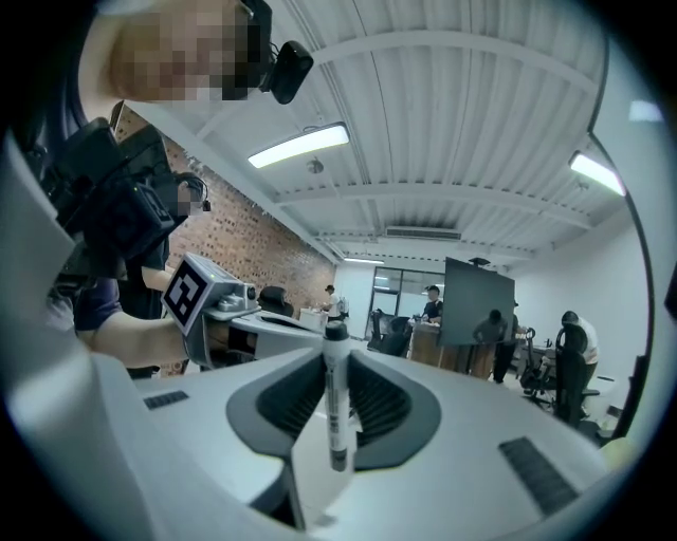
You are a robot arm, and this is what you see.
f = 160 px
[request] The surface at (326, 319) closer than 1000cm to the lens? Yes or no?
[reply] yes
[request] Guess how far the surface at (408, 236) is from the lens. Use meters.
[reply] 2.850m
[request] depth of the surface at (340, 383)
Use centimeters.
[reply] 8.8cm
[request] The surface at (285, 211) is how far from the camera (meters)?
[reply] 3.099m
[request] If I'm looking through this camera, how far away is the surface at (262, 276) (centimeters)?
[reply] 274.8cm
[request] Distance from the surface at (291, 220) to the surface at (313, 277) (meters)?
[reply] 1.759m
